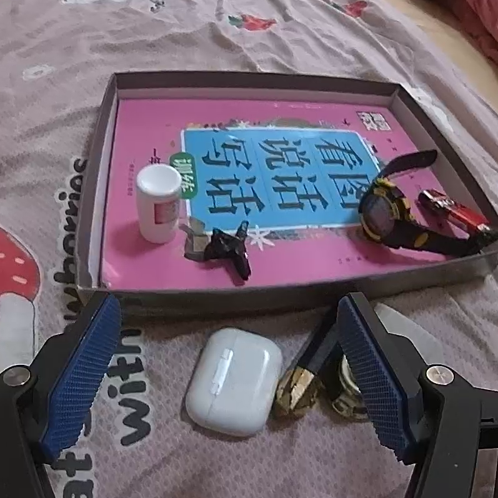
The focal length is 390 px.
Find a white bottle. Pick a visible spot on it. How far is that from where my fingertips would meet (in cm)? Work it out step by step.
Where the fingertips would meet: pixel (231, 296), depth ≈ 13.1 cm
White bottle: pixel (157, 184), depth ≈ 21.9 cm
Forward = object depth - fingertip depth = 21.9 - 13.1 = 8.8 cm
Right of the fingertips ≈ -4.3 cm
Down from the fingertips ≈ -4.2 cm
Distance = sqrt(forward^2 + right^2 + down^2) = sqrt(8.8^2 + (-4.3)^2 + (-4.2)^2) = 10.7 cm
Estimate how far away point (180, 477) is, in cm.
15.7
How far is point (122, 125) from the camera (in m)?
0.33
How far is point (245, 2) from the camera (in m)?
0.57
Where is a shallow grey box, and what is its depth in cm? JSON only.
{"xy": [177, 302], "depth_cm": 19.9}
